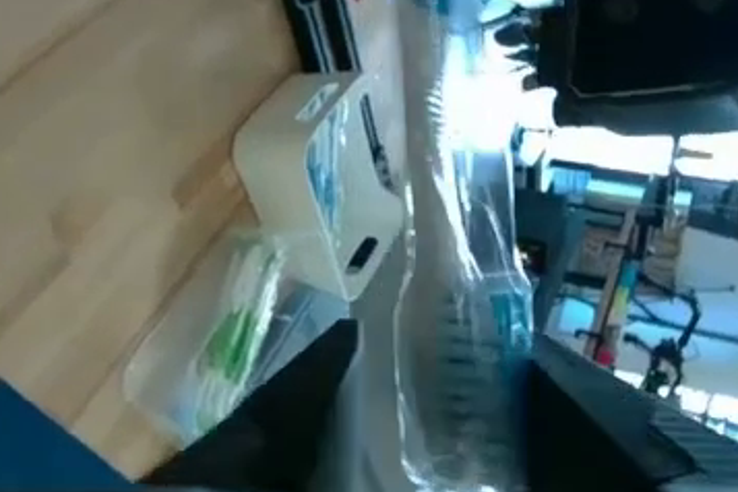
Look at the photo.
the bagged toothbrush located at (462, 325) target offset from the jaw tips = right 0.2 cm, up 0.9 cm, back 0.9 cm
